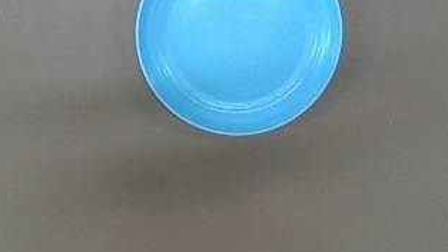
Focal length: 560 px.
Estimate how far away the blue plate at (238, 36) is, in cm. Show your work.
True span ≈ 19.5 cm
Edges: (136, 32), (341, 32)
Span in pixels = 341 − 136 = 205 px
Depth = focal length × true span ÷ span in pixels = 560 × 19.5 ÷ 205 = 53.3 cm
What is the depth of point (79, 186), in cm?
59.0
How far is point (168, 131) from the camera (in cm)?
57.6
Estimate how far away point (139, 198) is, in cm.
59.1
